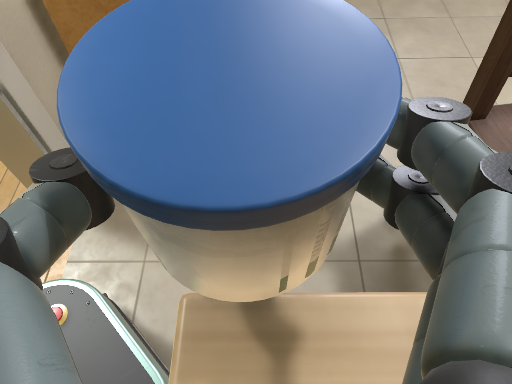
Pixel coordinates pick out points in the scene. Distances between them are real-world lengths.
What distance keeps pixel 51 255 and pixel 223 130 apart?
0.05 metres

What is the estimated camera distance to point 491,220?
0.06 meters

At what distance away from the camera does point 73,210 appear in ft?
0.31

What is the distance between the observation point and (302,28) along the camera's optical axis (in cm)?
9.8

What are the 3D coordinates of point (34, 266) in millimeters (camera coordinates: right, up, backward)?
(-52, -17, -85)

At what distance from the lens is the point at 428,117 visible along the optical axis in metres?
0.09

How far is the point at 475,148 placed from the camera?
0.08m

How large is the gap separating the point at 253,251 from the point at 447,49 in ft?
5.80

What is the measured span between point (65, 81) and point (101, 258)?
104.4 centimetres

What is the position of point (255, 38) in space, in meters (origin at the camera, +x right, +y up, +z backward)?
(0.000, 0.041, -0.097)

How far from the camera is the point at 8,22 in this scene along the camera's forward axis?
2.630ft

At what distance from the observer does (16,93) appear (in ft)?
2.62

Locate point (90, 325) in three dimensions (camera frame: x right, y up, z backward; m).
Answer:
(-0.310, -0.250, -0.682)

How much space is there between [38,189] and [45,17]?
1.07 metres

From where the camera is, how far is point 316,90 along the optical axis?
8.6cm

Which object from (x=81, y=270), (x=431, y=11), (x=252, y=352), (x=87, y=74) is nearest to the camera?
(x=87, y=74)

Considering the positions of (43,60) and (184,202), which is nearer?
(184,202)

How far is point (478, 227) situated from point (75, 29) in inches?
42.91

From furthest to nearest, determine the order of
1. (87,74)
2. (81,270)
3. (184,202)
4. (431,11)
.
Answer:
(431,11) > (81,270) > (87,74) > (184,202)

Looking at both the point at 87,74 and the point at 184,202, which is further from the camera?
the point at 87,74

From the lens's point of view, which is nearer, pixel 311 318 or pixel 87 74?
pixel 87 74

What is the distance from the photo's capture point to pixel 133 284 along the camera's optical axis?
0.99 metres

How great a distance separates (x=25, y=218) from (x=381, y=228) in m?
1.07
